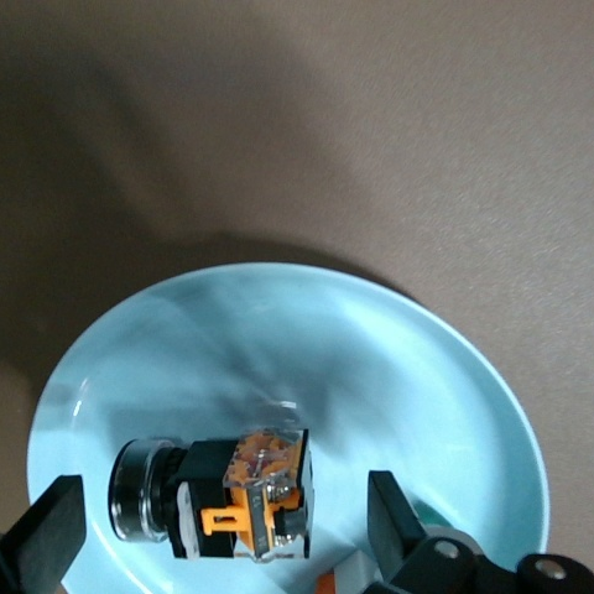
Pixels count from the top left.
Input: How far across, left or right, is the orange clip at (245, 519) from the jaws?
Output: right 6 mm
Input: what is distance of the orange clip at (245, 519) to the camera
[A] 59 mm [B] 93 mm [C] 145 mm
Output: [C] 145 mm
